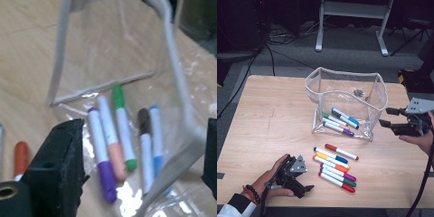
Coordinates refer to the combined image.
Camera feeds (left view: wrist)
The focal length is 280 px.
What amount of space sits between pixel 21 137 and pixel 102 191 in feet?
0.402

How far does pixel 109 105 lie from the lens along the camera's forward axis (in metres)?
0.403

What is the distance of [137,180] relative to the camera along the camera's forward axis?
1.077 feet

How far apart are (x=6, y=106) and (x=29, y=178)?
33.1cm

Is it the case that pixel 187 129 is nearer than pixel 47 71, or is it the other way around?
pixel 187 129

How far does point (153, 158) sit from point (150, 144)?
2.2 cm

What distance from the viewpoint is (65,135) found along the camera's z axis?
0.296 feet

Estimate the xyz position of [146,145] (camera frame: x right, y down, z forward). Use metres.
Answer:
(0.048, 0.046, 0.350)

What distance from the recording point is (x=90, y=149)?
350 millimetres

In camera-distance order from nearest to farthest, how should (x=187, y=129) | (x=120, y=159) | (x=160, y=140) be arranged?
(x=187, y=129) → (x=120, y=159) → (x=160, y=140)

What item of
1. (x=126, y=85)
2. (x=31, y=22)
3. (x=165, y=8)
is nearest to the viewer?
(x=165, y=8)

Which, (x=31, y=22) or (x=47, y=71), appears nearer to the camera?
(x=47, y=71)

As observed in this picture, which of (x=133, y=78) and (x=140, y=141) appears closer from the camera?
(x=140, y=141)

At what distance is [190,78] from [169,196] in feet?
0.743

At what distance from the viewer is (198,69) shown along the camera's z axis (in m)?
0.491

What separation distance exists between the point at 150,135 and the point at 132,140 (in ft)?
0.082

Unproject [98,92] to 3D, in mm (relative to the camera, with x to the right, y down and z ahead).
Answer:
(-14, -24, 419)

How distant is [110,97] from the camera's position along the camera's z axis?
415 millimetres

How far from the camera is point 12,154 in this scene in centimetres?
33.3

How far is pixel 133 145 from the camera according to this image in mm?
360

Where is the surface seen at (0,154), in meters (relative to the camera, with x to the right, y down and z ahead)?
(-0.125, 0.054, 0.331)

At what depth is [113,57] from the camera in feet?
1.567

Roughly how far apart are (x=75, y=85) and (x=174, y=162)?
1.000 feet
